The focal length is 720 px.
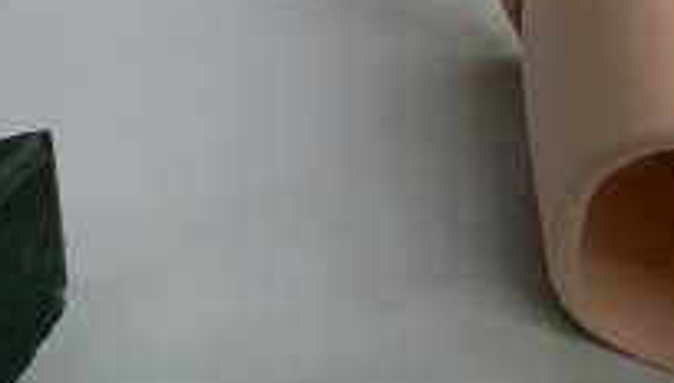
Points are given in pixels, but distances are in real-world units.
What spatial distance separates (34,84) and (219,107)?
0.048 metres

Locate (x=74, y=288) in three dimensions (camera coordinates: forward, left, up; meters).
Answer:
(0.148, 0.054, -0.020)

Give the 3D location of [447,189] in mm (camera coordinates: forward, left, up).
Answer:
(196, -30, 1)

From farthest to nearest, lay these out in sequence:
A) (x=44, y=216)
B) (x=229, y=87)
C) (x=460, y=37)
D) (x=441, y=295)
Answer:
(x=460, y=37) > (x=229, y=87) > (x=441, y=295) > (x=44, y=216)

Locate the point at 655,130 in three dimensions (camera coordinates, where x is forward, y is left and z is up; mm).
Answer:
(129, -57, 11)

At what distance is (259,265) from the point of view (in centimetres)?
16.4

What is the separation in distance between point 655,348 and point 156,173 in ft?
0.404

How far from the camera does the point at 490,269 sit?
18.1 centimetres

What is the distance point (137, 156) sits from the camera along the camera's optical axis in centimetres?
17.5

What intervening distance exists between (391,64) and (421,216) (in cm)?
6.2

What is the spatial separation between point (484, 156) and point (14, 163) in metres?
0.150

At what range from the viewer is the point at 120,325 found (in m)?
0.145

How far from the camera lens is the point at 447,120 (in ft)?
0.710

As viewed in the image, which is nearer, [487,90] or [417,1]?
[487,90]

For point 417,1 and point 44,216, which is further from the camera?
point 417,1

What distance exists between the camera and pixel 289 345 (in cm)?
15.3

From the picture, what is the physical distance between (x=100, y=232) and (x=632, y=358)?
0.412 feet

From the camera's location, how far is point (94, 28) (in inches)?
8.00

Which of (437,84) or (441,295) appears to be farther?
(437,84)

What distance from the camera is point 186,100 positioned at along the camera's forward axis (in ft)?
0.634

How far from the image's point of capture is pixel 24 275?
0.082 meters

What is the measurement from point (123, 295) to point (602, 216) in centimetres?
11.5

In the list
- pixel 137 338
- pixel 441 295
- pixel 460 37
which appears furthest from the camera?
pixel 460 37
